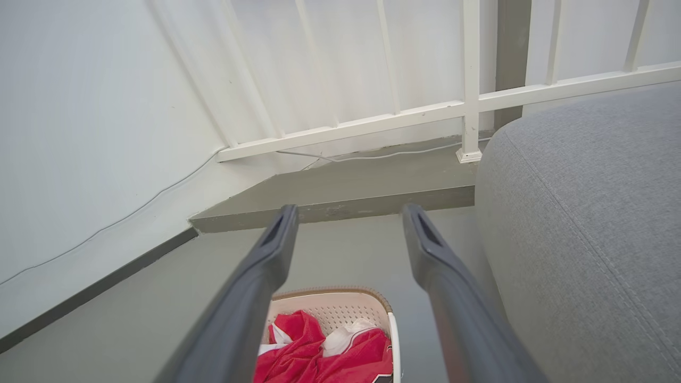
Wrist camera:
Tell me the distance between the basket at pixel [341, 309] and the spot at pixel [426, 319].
17.1 centimetres
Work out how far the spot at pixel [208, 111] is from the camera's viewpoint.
87.2 centimetres
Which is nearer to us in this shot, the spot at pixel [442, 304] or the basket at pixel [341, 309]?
the spot at pixel [442, 304]
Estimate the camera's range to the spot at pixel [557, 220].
26.7 centimetres
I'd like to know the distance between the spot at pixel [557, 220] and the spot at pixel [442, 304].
27.8 centimetres
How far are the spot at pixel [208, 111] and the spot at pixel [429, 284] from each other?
96.7 centimetres
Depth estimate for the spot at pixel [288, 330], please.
48.3 centimetres
